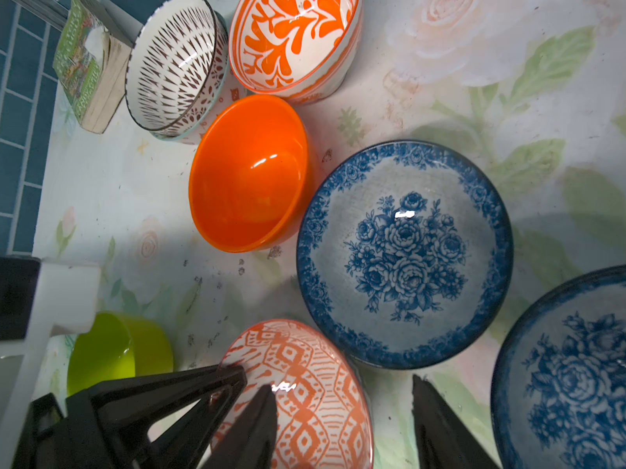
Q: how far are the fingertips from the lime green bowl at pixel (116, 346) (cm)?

31.0 cm.

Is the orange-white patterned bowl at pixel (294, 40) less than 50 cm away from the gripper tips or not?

Yes.

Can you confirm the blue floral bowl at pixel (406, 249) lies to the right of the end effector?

Yes.

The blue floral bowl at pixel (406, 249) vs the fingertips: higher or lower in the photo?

Higher.

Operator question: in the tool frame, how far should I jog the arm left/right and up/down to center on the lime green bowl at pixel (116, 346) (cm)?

Left: 24.1 cm, down: 13.2 cm.

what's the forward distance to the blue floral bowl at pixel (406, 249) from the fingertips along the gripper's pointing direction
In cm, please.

10.0 cm.

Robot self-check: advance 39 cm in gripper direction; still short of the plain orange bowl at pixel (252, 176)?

No.

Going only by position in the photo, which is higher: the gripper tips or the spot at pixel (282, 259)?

The spot at pixel (282, 259).

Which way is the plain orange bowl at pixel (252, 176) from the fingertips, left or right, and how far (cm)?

Left: 7.9 cm.

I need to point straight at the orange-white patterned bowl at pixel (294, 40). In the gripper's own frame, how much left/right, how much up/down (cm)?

Left: 4.3 cm, up: 13.5 cm.

